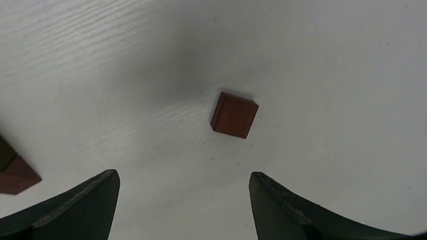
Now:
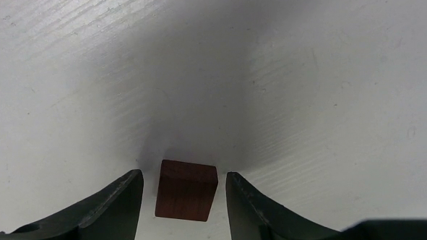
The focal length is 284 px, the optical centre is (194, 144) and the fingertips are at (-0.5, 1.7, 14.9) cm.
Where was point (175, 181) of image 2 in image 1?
[231, 101]
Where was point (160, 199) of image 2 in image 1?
[220, 116]
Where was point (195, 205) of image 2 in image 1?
[241, 124]
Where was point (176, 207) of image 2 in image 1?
[229, 122]
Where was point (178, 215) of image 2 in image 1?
[229, 130]
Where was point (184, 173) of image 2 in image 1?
[236, 98]
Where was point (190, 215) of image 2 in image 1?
[236, 131]
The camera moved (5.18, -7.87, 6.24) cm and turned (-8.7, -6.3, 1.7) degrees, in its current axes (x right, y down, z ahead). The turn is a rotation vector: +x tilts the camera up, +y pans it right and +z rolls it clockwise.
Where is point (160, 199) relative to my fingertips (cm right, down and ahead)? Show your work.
Match in image 1: (220, 116)
Lens distortion: small
Corrected for the turn = (220, 116) rotated by (8.7, 6.3, -1.7) degrees = (252, 69)
Disparity in y = 69 − 199 = -130 px
Pixels from centre = 69 − 144 = -75 px
Depth = (focal length × move down − pixels from centre × move ahead) ÷ disparity = (284 × (-7.87) − (-75) × 6.24) ÷ (-130) = (-2235.08 − (-468)) ÷ (-130) = -1767.08 ÷ (-130) = 13.6 cm
Right of the camera = (x − centre x) × depth ÷ focal length = (160 − 194) × 13.6 ÷ 284 = -1.6 cm
Down from the camera = (y − centre y) × depth ÷ focal length = (199 − 144) × 13.6 ÷ 284 = 2.6 cm
From the fingertips = (right, down, depth) − fingertips = (-1.6, 2.6, 13.6) − (-0.5, 1.7, 14.9) = (-1.1, 0.9, -1.3) cm
Would the fingertips close on that exact spot? yes
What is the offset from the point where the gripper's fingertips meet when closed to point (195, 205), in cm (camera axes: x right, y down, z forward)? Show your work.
Match in image 1: (241, 124)
Lens distortion: small
Corrected for the turn = (241, 124) rotated by (8.7, 6.3, -1.7) degrees = (274, 77)
Disparity in y = 77 − 205 = -128 px
Pixels from centre = 77 − 144 = -67 px
Depth = (focal length × move down − pixels from centre × move ahead) ÷ disparity = (284 × (-7.87) − (-67) × 6.24) ÷ (-128) = (-2235.08 − (-418.08)) ÷ (-128) = -1817 ÷ (-128) = 14.2 cm
Right of the camera = (x − centre x) × depth ÷ focal length = (195 − 194) × 14.2 ÷ 284 = 0.0 cm
Down from the camera = (y − centre y) × depth ÷ focal length = (205 − 144) × 14.2 ÷ 284 = 3.0 cm
From the fingertips = (right, down, depth) − fingertips = (0.0, 3.0, 14.2) − (-0.5, 1.7, 14.9) = (0.5, 1.3, -0.7) cm
Would the fingertips close on that exact spot? yes
